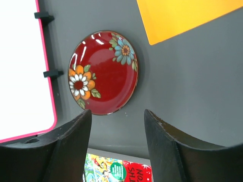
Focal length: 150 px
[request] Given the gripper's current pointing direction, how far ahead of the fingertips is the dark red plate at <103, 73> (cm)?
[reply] Still 13.2 cm.
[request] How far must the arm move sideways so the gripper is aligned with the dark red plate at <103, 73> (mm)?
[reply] 30 mm to the left, approximately.
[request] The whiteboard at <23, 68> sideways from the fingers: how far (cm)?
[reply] 21.2 cm to the left to line up with the whiteboard at <23, 68>.
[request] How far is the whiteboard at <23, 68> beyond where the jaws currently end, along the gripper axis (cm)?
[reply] Roughly 16.8 cm.
